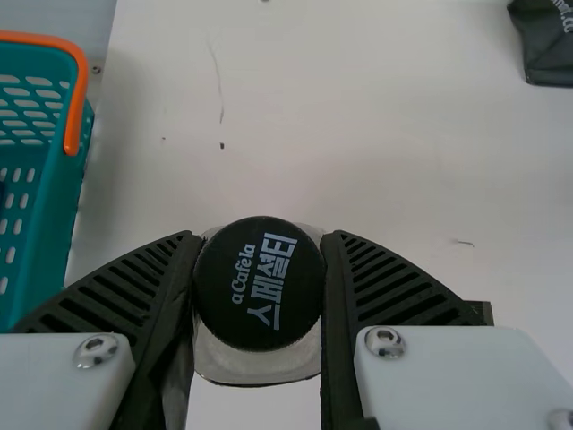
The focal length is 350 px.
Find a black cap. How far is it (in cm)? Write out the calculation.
Location: (260, 270)
Endpoints: (259, 217), (259, 350)
Span in pixels = 350 - 217 = 133 px
Actual span ≈ 3.8 cm
Depth = focal length · actual span / span in pixels = 350 · 3.8 / 133 = 10.0 cm
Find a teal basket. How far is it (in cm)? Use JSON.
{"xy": [47, 179], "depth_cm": 25.6}
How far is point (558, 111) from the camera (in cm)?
40.8
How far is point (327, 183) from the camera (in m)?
0.35
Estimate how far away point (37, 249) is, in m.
0.24
